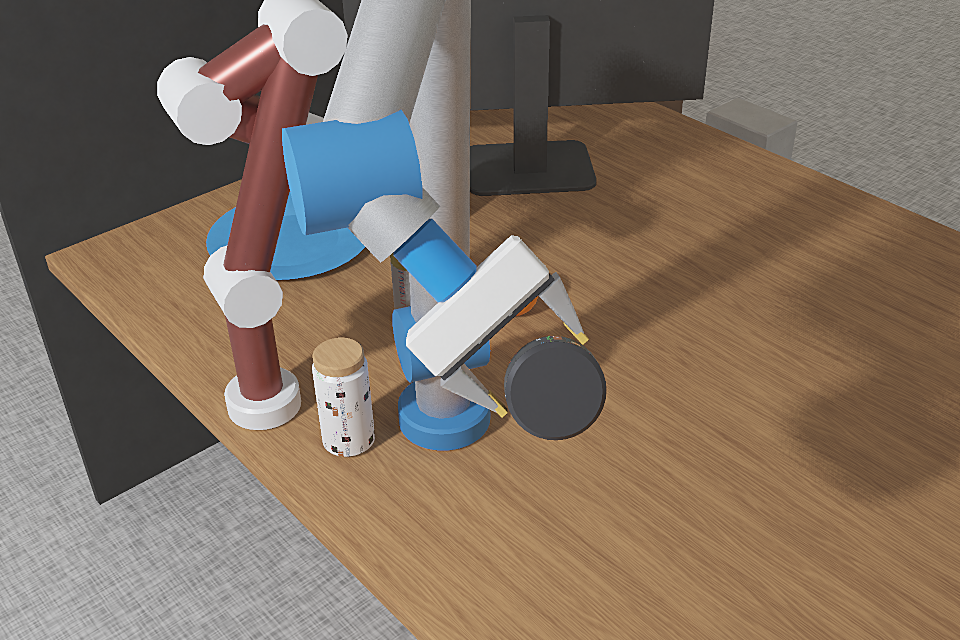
**Question:** Relative to the camera, is the can at <554, 388> nearer than the monitor at <571, 70>?
**Answer:** Yep

**Question:** Say the depth of the jar at <343, 396>. Roughly is fine.
**Answer:** 1.3 meters

**Question:** From this vantage point, how far off is the surface at <806, 322>? Roughly is fine.
**Answer:** 1.5 meters

**Question:** how far is it the can at <554, 388> to the monitor at <571, 70>
Roughly is fine.
**Answer:** 1.0 meters

**Question:** How much distance separates the camera from the surface at <99, 506>? Roughly is fine.
**Answer:** 2.2 meters

